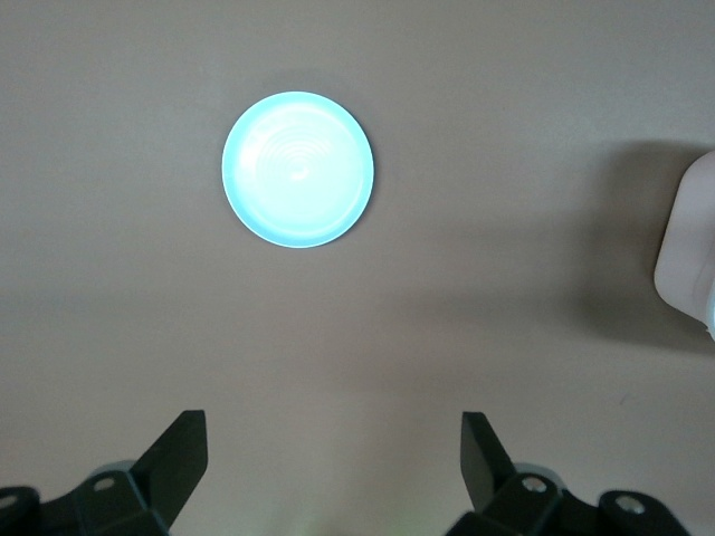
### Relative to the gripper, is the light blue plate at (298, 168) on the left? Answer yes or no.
yes

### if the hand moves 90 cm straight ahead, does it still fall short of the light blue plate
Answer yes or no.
no

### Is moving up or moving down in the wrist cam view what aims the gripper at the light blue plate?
up

